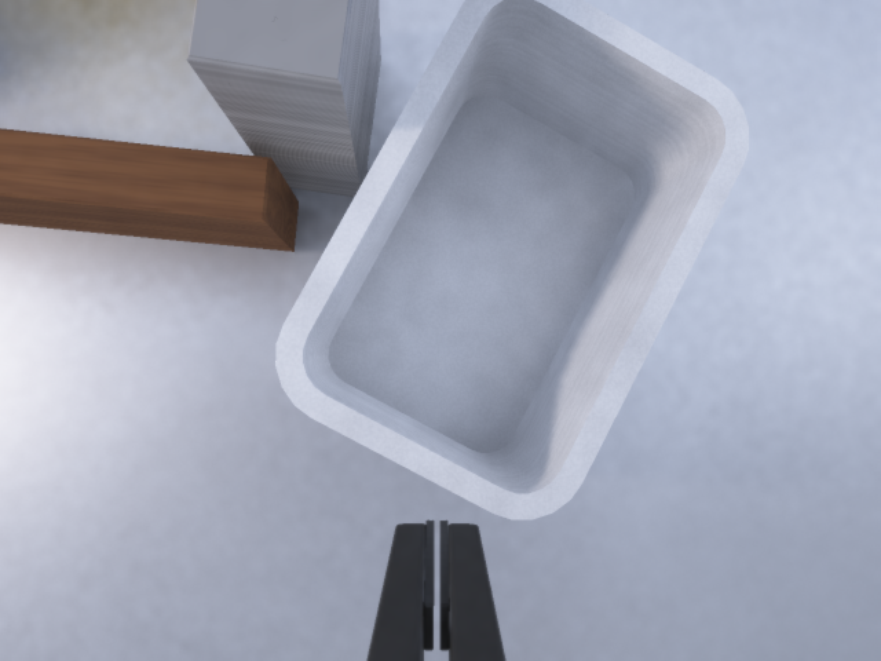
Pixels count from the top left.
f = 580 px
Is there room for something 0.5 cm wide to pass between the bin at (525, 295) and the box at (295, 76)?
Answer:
Yes
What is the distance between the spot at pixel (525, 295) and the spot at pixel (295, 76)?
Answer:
11.7 cm
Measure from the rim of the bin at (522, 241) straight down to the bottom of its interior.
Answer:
6.0 cm
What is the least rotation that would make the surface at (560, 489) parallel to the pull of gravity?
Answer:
90°
